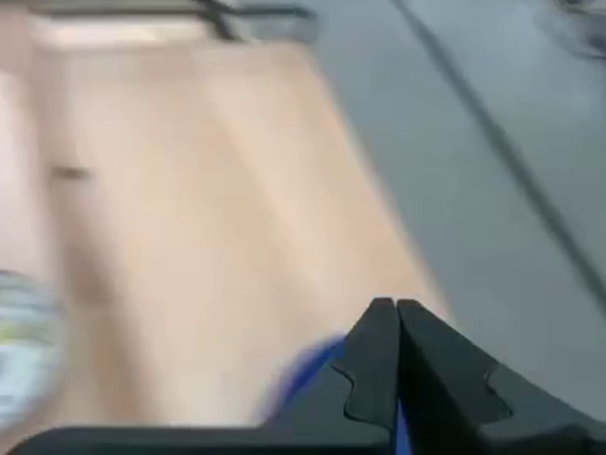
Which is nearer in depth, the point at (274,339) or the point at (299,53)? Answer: The point at (274,339), it seems.
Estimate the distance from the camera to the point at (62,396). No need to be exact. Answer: 398 millimetres, roughly.
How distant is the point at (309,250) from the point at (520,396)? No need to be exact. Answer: approx 285 millimetres
